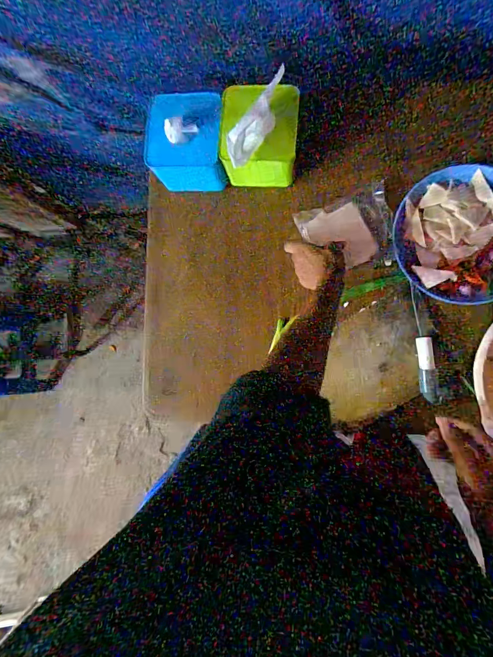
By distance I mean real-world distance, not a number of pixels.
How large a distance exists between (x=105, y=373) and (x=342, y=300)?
41.0cm

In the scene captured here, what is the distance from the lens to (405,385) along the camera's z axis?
58.8cm

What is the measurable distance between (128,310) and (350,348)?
0.395m

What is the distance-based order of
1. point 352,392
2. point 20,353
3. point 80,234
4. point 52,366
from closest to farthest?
point 20,353 → point 52,366 → point 80,234 → point 352,392

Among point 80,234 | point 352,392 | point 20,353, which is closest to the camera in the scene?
point 20,353

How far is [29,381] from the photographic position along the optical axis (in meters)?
0.415

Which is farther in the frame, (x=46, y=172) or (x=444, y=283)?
(x=444, y=283)

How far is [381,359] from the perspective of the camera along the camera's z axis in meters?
0.605

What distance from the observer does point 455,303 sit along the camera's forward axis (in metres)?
0.576

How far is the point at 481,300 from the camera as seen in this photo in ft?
1.887

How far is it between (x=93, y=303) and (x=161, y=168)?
0.259 metres

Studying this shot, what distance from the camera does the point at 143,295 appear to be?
0.675 meters

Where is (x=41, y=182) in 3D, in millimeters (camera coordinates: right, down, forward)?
(-277, -197, 479)

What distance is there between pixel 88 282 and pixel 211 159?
29.4cm

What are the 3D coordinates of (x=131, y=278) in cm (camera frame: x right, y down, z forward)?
(-20.5, -8.9, 63.5)

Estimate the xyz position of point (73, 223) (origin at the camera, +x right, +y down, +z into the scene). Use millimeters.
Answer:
(-259, -157, 531)

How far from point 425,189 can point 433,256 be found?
0.115 metres

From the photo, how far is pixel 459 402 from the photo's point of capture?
555 mm

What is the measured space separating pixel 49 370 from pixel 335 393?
442 mm

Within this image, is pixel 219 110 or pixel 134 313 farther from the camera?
pixel 134 313

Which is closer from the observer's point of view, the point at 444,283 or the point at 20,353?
the point at 20,353

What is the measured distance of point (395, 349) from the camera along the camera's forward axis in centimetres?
59.7

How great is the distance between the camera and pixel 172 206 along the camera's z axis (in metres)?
0.724
